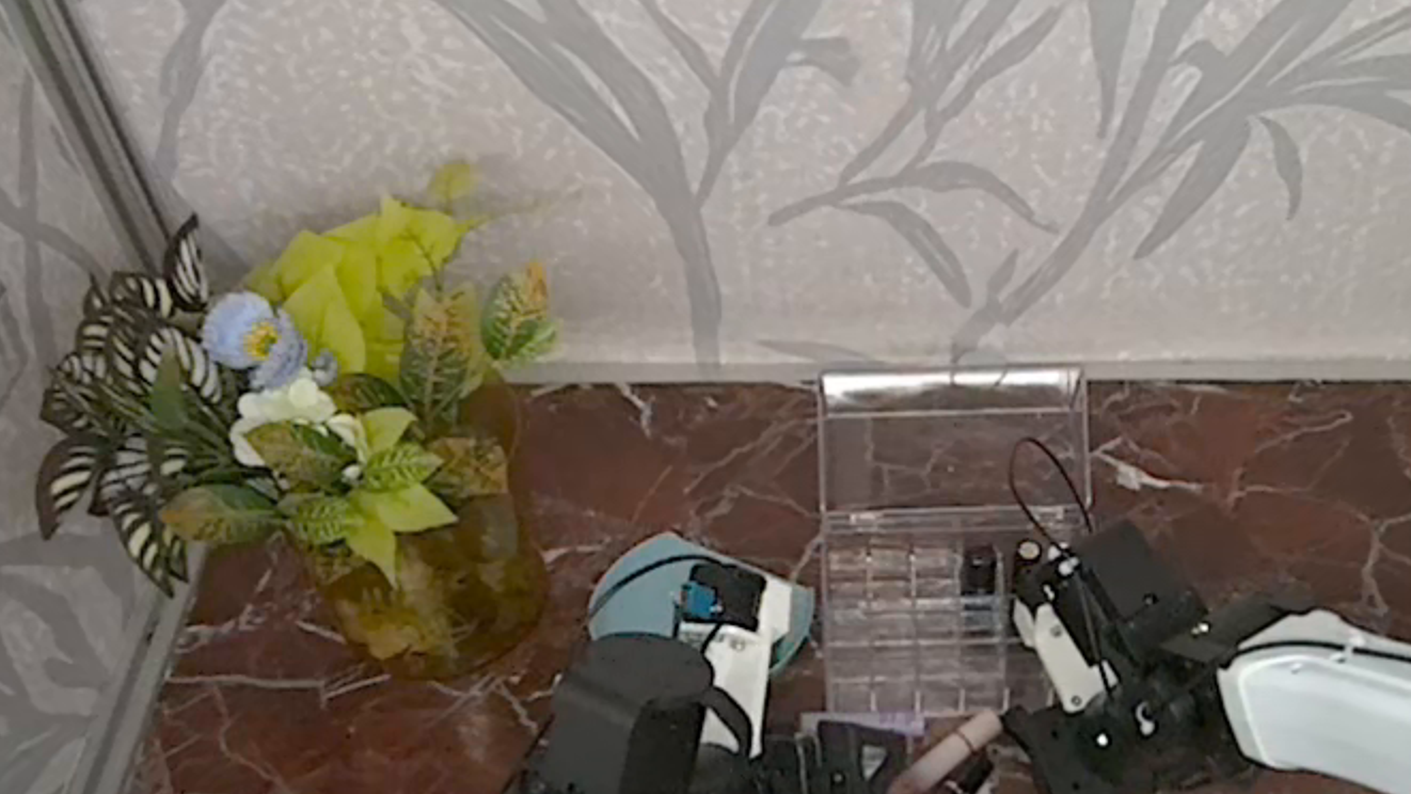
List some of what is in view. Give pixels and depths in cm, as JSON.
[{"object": "artificial flowers in yellow vase", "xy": [340, 398], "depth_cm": 90.3}]
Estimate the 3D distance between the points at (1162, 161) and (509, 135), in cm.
46.6
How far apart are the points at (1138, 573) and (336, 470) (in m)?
0.449
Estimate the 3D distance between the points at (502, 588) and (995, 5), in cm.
50.9
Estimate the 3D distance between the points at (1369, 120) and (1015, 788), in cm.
53.3
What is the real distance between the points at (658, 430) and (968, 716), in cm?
35.3
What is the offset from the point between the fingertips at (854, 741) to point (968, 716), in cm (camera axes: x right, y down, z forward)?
6.9, 0.8, 16.5
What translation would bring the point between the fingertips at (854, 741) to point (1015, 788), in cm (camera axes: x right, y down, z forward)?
9.8, 5.1, 14.3
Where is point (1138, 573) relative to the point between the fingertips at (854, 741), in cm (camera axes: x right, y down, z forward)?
14.8, -9.4, -4.4
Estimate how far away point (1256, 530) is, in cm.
114.6
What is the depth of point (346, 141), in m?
1.111
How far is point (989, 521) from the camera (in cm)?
104.2
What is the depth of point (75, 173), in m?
1.076
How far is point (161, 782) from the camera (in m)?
1.009
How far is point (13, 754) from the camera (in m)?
1.008
